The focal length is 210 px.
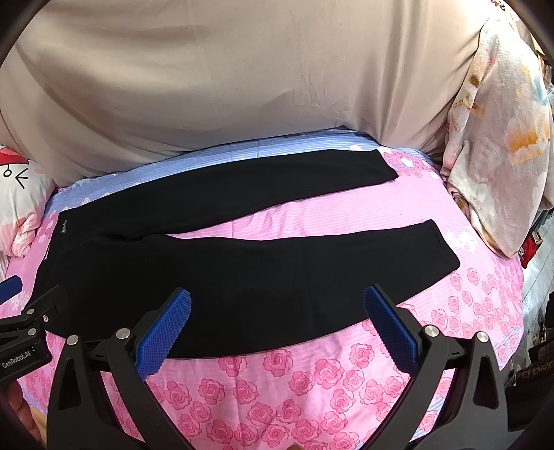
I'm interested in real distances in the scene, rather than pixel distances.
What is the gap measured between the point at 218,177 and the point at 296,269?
0.261 meters

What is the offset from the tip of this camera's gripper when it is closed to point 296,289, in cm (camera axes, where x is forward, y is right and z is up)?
(14.8, 2.6, -5.1)

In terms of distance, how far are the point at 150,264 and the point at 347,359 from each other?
1.051 ft

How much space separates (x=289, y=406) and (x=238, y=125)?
1.661 feet

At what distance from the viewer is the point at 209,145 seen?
1.637ft

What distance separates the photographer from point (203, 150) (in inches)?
20.41

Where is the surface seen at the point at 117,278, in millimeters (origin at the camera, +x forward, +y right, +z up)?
(276, -266, -90)

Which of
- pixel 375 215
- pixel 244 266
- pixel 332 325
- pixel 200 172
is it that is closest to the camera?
pixel 332 325

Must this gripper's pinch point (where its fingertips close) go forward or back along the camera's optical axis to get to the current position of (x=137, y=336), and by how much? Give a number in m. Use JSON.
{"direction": "back", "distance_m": 0.068}

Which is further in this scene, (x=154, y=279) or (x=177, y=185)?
(x=177, y=185)

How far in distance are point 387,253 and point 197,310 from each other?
0.297 meters

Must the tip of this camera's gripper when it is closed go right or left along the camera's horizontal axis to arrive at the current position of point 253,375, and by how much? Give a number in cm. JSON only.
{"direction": "left", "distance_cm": 2.8}

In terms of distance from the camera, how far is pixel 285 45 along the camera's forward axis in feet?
0.920

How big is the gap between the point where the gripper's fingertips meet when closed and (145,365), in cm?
9.1

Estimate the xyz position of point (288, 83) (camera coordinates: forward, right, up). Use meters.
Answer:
(0.350, 0.023, 0.275)

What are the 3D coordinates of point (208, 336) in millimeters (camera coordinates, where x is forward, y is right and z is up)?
(233, -87, -142)

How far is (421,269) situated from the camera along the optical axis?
11.13 inches

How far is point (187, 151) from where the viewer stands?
0.513 metres

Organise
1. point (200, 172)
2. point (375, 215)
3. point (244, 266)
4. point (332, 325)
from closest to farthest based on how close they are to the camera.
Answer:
1. point (332, 325)
2. point (244, 266)
3. point (375, 215)
4. point (200, 172)

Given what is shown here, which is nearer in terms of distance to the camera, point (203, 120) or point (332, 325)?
point (332, 325)

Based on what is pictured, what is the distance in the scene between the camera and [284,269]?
0.984 ft

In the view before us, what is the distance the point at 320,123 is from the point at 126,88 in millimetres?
449

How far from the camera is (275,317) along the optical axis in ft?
0.831

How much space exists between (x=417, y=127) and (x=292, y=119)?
14.17 inches

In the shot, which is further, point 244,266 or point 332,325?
point 244,266

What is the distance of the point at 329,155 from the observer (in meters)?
0.475

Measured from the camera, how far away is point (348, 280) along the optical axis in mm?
285
